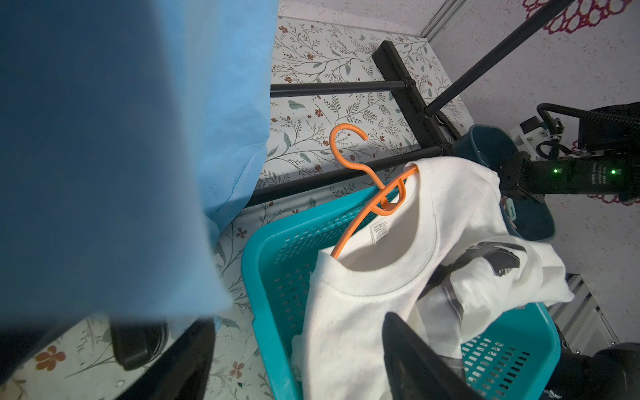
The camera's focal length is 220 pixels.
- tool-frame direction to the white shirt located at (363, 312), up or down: down
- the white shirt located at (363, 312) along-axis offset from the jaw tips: 6.8cm
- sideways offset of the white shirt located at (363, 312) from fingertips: right by 5.1cm
